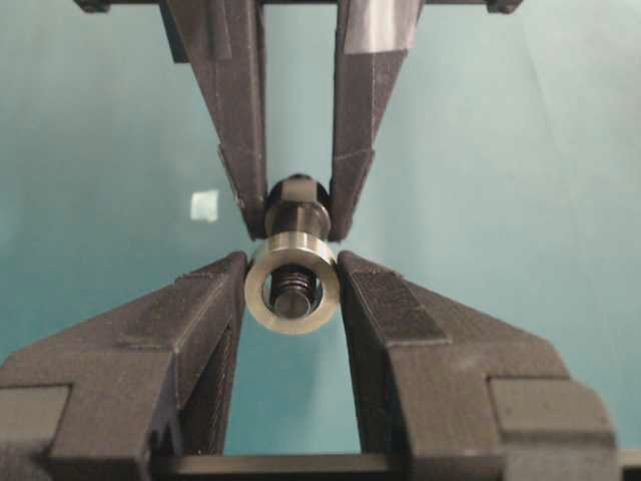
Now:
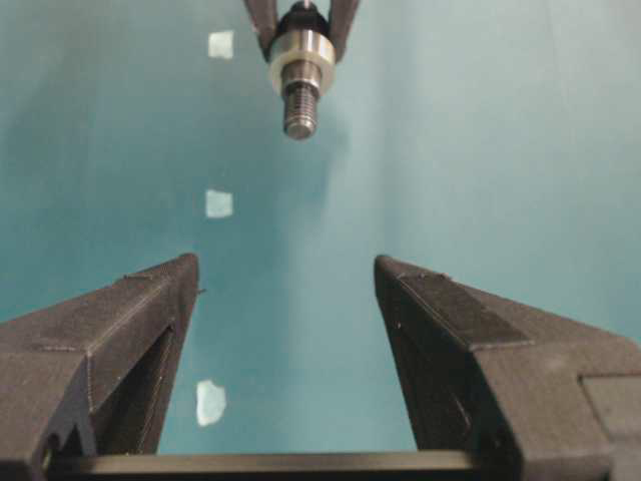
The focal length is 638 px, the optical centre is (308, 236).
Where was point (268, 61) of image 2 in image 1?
[255, 242]
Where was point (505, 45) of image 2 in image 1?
[525, 200]
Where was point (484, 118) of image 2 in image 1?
[508, 286]
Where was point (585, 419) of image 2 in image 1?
on the gripper
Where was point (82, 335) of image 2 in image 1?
on the gripper
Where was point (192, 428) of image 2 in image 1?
out of view
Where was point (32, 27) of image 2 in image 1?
out of view
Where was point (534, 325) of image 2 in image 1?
on the gripper
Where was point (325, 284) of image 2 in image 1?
out of view
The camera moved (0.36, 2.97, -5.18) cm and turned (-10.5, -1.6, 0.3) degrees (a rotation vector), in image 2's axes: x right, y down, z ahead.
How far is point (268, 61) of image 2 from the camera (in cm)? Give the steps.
Same point in image 1: (255, 242)
Lens distortion: small
With the camera's turn undone = (255, 242) rotated by (10.5, 1.6, -0.3) degrees = (272, 124)
Shift in y = 124 − 61 = 63 px
Pixels from centre = 124 − 236 = -112 px
Depth = (focal length × move down − pixels from centre × move ahead) / shift = (638 × 2.97 − (-112) × (-5.18)) / 63 = (1894.86 − 580.16) / 63 = 1314.7 / 63 = 20.9 cm
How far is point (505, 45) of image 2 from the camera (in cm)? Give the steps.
Same point in image 1: (525, 200)
Lens distortion: small
With the camera's turn undone = (525, 200) rotated by (10.5, 1.6, -0.3) degrees = (551, 78)
Shift in x = 551 − 505 = 46 px
Pixels from centre = 551 − 308 = 243 px
Depth = (focal length × move right − pixels from centre × move ahead) / shift = (638 × 0.36 − 243 × (-5.18)) / 46 = (229.68 − (-1258.74)) / 46 = 1488.42 / 46 = 32.4 cm
